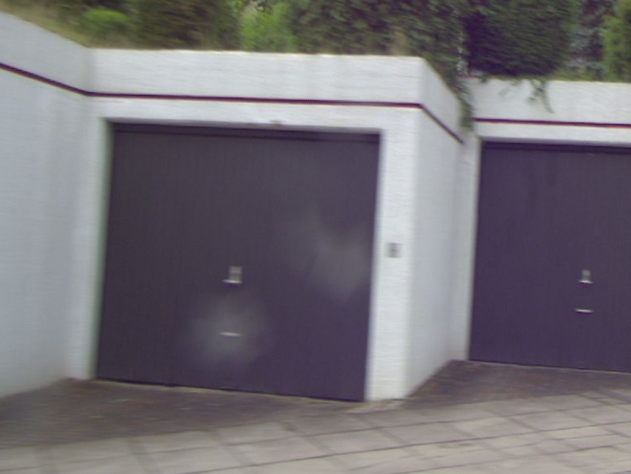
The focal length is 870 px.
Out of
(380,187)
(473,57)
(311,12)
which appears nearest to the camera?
(380,187)

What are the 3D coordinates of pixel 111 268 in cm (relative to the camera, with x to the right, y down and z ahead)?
(-169, 25, 789)

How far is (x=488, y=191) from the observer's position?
30.0ft

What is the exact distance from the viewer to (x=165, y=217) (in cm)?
777

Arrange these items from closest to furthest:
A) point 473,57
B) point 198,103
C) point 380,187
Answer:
point 380,187
point 198,103
point 473,57

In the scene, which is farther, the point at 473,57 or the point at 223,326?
the point at 473,57

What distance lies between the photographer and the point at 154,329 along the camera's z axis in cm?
779

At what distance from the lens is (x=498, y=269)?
9.06 metres

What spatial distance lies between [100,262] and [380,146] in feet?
8.67

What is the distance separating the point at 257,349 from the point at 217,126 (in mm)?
1853

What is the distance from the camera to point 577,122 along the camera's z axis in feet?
28.5

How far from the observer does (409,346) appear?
290 inches

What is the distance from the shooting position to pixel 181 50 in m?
7.58

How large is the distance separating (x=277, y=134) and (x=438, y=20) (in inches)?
91.6

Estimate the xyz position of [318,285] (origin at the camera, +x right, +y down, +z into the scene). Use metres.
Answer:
(0.04, 0.38, 7.32)

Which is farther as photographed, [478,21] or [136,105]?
[478,21]

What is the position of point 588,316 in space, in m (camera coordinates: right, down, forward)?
(2.82, 0.81, 8.76)

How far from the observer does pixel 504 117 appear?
8923mm

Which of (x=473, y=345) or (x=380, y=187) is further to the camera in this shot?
(x=473, y=345)

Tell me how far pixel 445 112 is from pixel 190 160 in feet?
8.03

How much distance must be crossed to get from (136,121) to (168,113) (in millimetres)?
342

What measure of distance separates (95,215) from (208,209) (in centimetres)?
99

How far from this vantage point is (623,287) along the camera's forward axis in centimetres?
859
